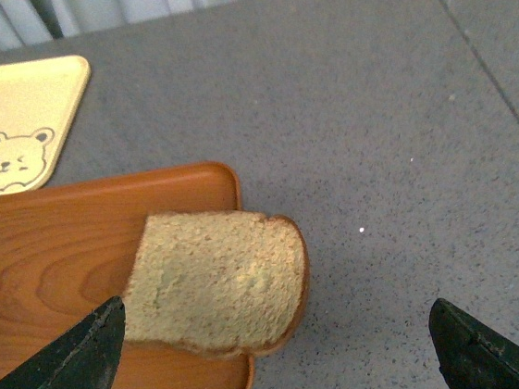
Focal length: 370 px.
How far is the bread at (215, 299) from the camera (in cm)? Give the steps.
True size ≈ 10.9 cm
Opposite edges: (215, 212), (215, 355)
Apparent size = 355 − 212 = 143 px
Depth = focal length × true size ÷ apparent size = 370 × 10.9 ÷ 143 = 28.2 cm
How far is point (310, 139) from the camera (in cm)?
36.2
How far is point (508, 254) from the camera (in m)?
0.273
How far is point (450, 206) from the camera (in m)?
0.301
